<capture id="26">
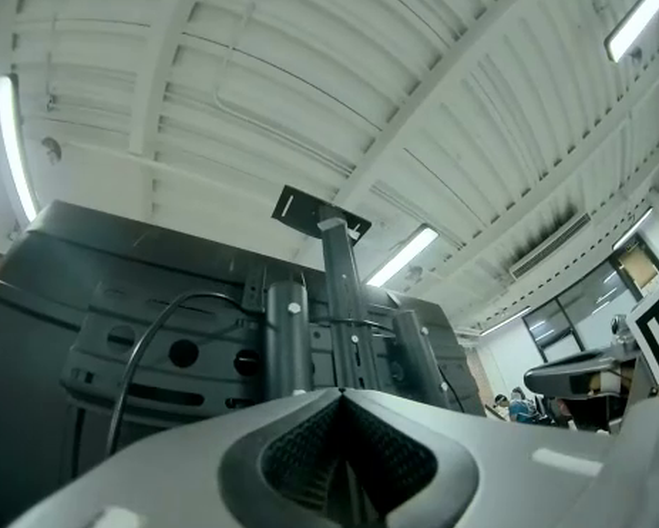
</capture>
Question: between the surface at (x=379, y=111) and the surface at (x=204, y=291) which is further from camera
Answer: surface at (x=379, y=111)

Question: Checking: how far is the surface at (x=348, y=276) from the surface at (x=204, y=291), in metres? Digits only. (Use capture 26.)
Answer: 0.24

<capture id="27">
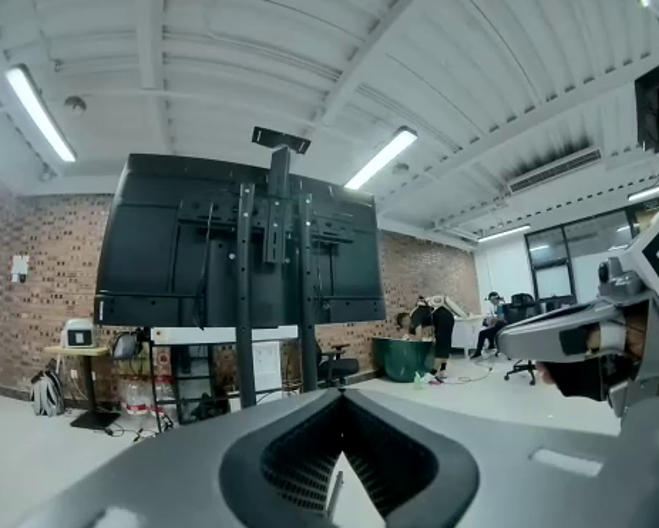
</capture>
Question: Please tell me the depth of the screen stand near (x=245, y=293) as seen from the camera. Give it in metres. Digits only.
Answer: 0.60

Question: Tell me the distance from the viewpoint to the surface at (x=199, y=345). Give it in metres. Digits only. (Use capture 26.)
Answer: 0.19

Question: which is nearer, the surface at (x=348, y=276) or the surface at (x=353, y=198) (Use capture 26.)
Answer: surface at (x=348, y=276)

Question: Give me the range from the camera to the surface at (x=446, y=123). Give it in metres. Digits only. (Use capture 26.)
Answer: 1.31

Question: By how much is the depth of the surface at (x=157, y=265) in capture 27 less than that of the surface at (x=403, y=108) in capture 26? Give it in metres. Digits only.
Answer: 0.59

